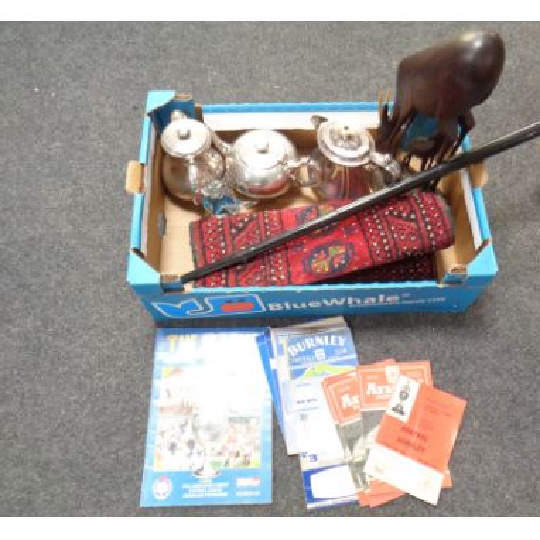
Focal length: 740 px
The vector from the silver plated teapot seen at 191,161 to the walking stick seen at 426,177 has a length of 0.40 meters.
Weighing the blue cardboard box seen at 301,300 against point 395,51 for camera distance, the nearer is the blue cardboard box seen at 301,300.
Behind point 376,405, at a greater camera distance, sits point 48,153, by 0.24 meters.
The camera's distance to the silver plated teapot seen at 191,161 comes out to 1.27 meters.
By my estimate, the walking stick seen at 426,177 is 1.19 meters from the camera.
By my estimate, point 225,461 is 1.24 meters from the camera.
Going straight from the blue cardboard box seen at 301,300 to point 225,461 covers 0.30 meters.
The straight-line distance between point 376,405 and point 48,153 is 0.83 meters.
